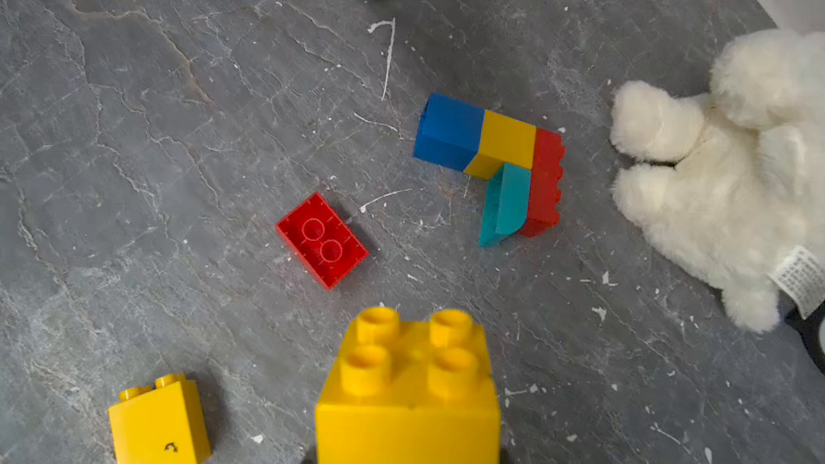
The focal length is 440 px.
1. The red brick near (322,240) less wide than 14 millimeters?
no
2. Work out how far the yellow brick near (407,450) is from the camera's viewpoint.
70 millimeters
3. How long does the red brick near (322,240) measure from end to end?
48 millimeters
